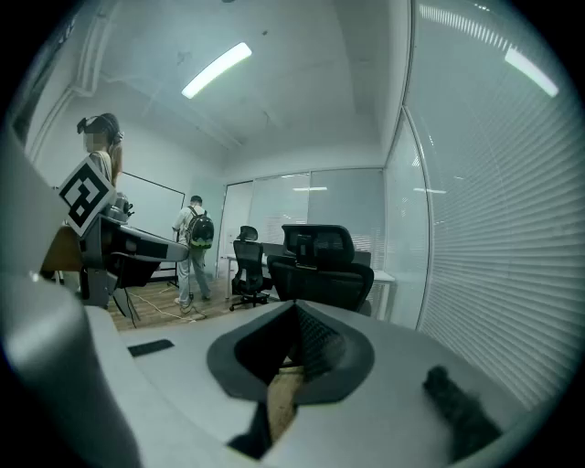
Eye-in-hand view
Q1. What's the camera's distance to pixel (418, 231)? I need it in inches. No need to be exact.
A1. 36 in.

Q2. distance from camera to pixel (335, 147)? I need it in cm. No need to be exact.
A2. 231 cm.

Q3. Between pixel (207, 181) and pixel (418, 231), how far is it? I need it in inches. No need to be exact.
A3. 157 in.

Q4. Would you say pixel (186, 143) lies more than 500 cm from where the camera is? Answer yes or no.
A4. No.

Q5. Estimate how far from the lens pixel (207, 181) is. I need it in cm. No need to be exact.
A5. 299 cm.

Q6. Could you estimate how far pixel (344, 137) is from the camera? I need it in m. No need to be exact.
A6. 2.27 m.

